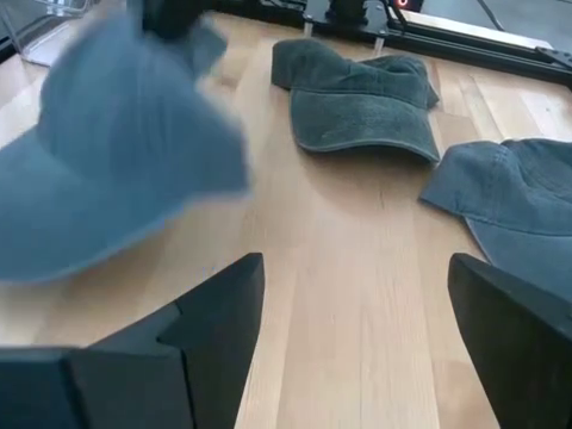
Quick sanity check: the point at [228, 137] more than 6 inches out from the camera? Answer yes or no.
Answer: Yes
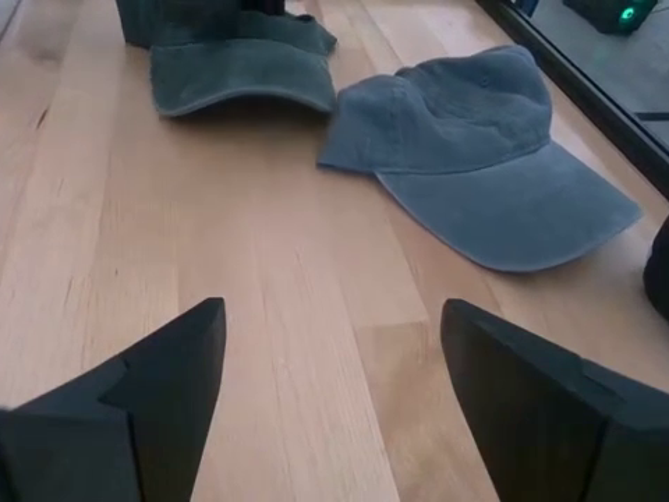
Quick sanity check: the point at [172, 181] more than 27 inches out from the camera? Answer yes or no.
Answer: No
